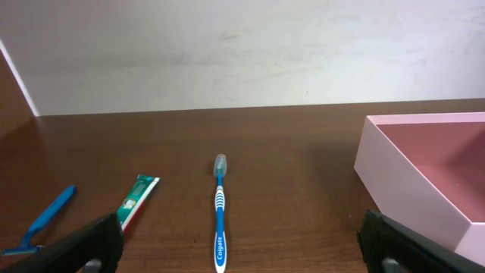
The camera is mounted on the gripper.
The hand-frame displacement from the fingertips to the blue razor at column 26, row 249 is two hundred fifty millimetres to the left, one hundred sixty-eight millimetres down and one hundred twenty-four millimetres forward.
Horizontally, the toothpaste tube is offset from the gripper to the left.
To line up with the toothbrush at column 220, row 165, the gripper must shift left.
